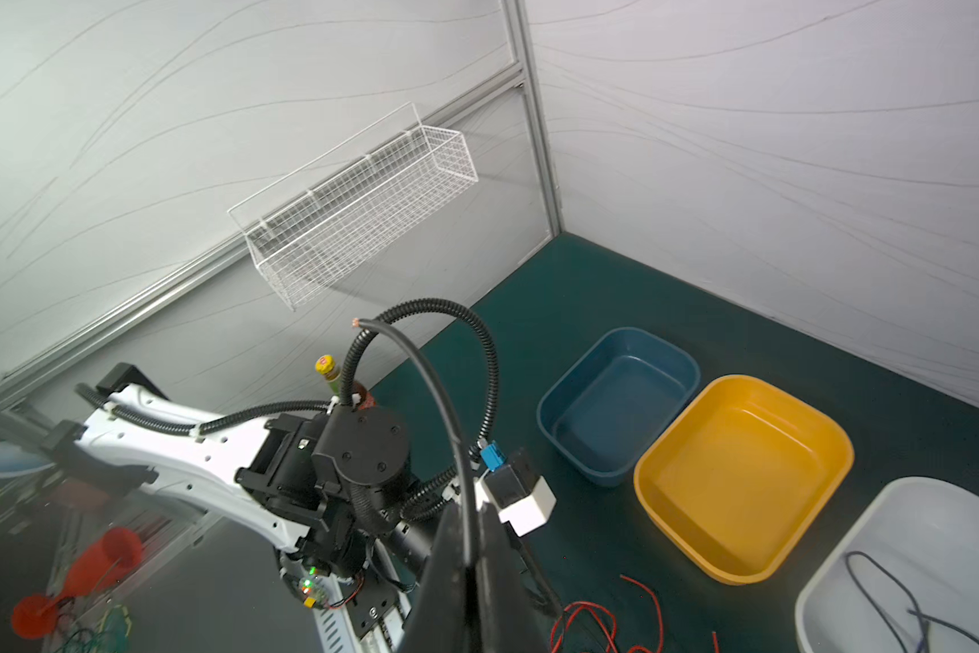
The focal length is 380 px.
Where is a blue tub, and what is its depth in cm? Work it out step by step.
Position in the image: (628, 385)
Endpoints: (566, 457), (664, 340)
Span in pixels = √((664 − 566)² + (457 − 340)²) = 153 px
True span ≈ 24.4 cm
Distance from the camera = focal length × true span / span in pixels = 380 × 24.4 / 153 = 60.6 cm
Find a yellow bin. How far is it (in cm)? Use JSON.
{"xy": [738, 476], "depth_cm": 52.5}
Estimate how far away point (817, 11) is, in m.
0.420
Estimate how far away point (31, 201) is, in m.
0.498
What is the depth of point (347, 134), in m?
0.682
